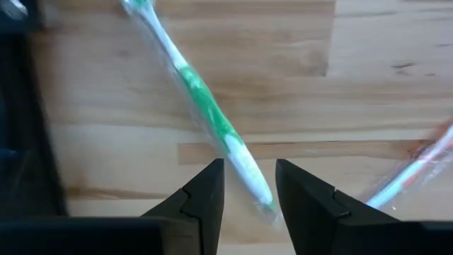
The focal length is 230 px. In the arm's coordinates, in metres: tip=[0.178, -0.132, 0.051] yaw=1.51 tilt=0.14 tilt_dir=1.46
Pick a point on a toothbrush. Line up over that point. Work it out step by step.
Toothbrush: at (231, 144)
Spot straight below the gripper: (233, 133)
Gap right in the image ≈ -0.002 m
Gap up in the image ≈ -0.008 m
Image right, in the arm's axes = (cos(yaw), sin(yaw)) = (cos(1.51), sin(1.51)) = (0.061, 0.998)
Image up, in the arm's axes = (-sin(yaw), cos(yaw)) = (-0.998, 0.061)
Move = gap right × image right + gap up × image up = -0.002 × (0.061, 0.998) + (-0.008) × (-0.998, 0.061) = (0.008, -0.002) m
Target = tip + move = (0.178, -0.132) + (0.008, -0.002) = (0.186, -0.134) m
Length of the move = √(0.008² + (-0.002)²) = 0.008 m
Lined up to begin with (within 0.02 m)? 0.008 < 0.02, so yes
